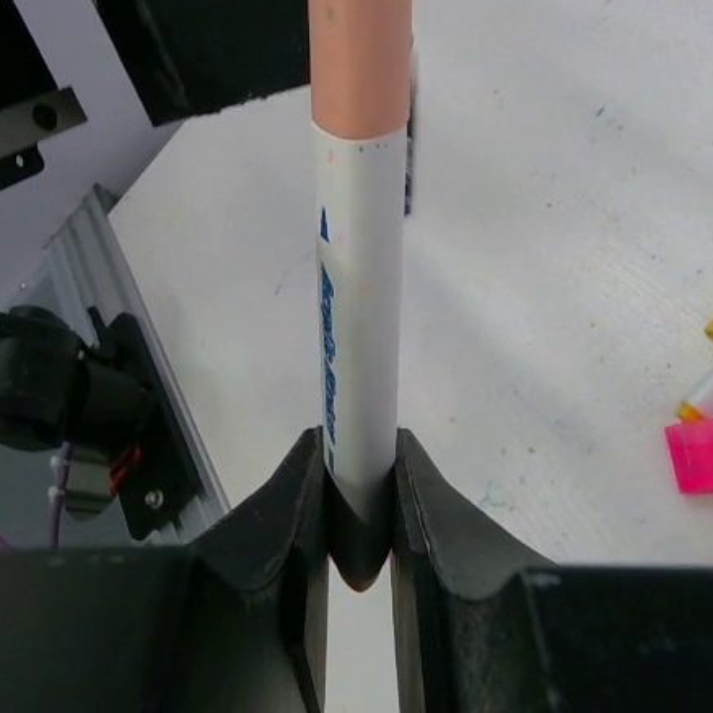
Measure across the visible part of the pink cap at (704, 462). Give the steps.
True size ≈ 3.0 cm
Endpoints: (695, 421), (711, 490)
Apparent size = √((711 − 695)² + (490 − 421)²) = 71 px
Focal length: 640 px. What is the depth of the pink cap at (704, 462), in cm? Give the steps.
Depth = focal length × true size ÷ apparent size = 640 × 3.0 ÷ 71 = 27.0 cm
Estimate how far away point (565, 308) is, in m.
0.352
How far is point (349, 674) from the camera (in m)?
0.355
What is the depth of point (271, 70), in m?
0.122
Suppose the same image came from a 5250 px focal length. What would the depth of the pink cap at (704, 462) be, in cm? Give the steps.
Depth = focal length × true size ÷ apparent size = 5250 × 3.0 ÷ 71 = 221.8 cm
